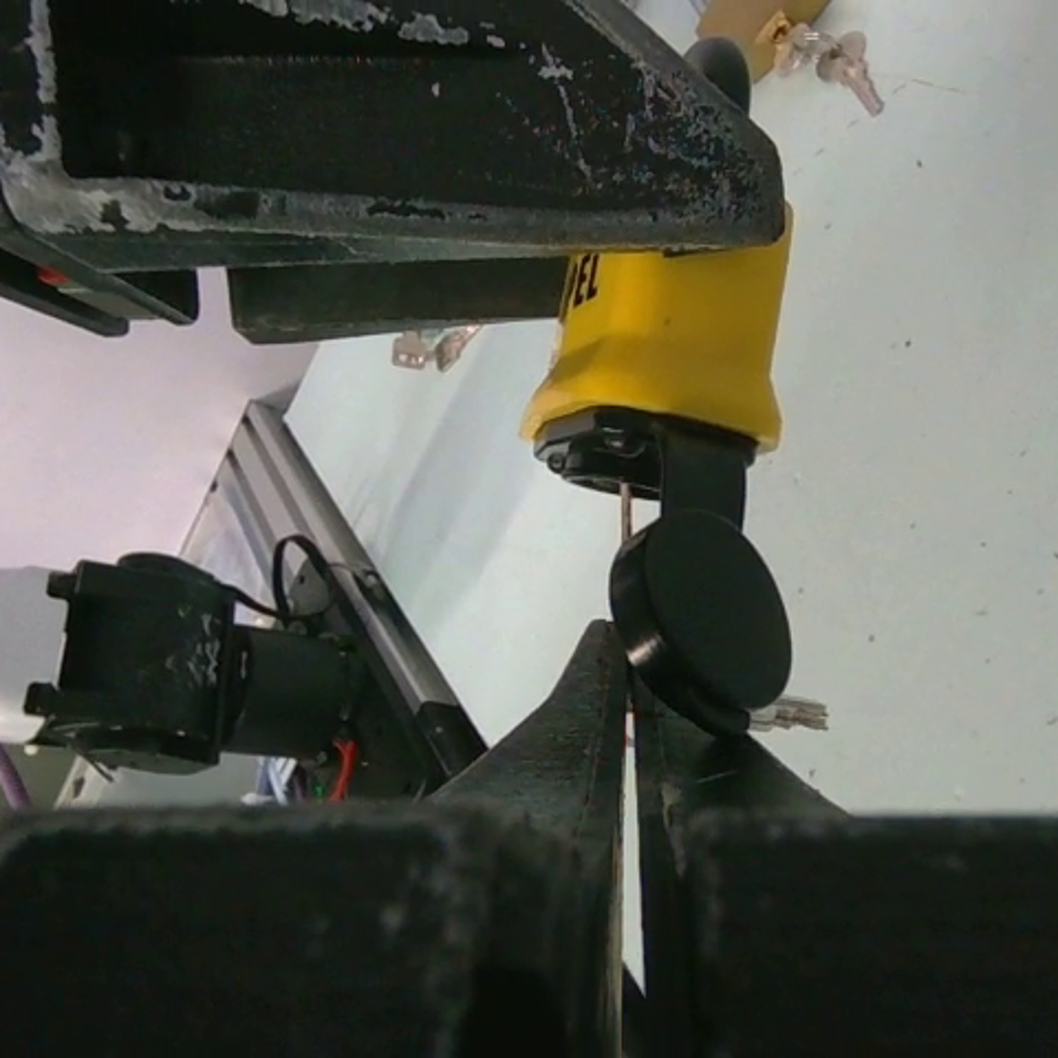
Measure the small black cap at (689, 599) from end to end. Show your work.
True size ≈ 2.2 cm
Opposite edges: (646, 526), (755, 708)
Size in the image = sqrt((755 - 646)^2 + (708 - 526)^2) = 212 px
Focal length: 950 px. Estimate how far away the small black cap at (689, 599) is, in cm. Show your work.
Depth = focal length * true size / size in the image = 950 * 2.2 / 212 = 9.9 cm
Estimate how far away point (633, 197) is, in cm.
11.0
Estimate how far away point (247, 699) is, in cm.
43.9
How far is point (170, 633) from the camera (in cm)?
40.9
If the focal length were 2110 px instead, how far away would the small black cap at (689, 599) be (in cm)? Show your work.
Depth = focal length * true size / size in the image = 2110 * 2.2 / 212 = 21.9 cm
